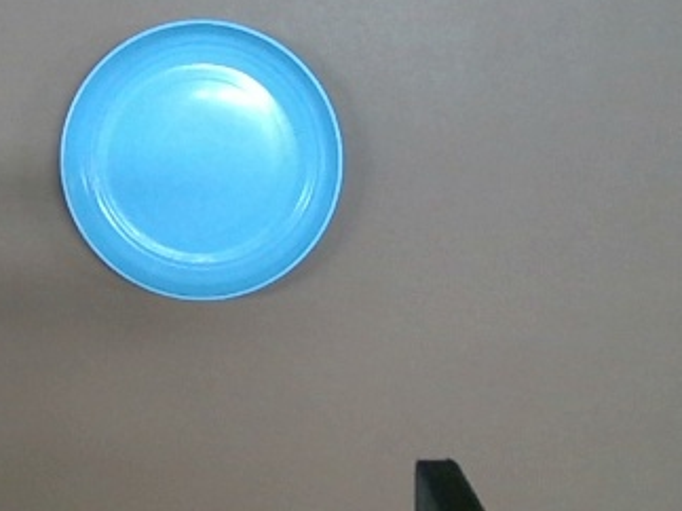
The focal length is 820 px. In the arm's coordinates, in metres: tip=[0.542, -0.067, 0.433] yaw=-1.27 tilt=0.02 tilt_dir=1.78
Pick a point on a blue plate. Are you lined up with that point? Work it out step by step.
Blue plate: at (199, 159)
Spot straight below the gripper: (223, 191)
Offset right in the picture ≈ -0.017 m
Offset up in the picture ≈ 0.023 m
Picture right, in the arm's axes = (cos(yaw), sin(yaw)) = (cos(-1.27), sin(-1.27)) = (0.296, -0.955)
Picture up, in the arm's axes = (-sin(yaw), cos(yaw)) = (0.955, 0.296)
Move = offset right · picture right + offset up · picture up = -0.017 · (0.296, -0.955) + 0.023 · (0.955, 0.296) = (0.017, 0.023) m
Target = tip + move = (0.542, -0.067) + (0.017, 0.023) = (0.559, -0.044) m
Distance to move = √(0.017² + 0.023²) = 0.029 m
Lined up (within 0.02 m)? 0.029 ≥ 0.02, so no
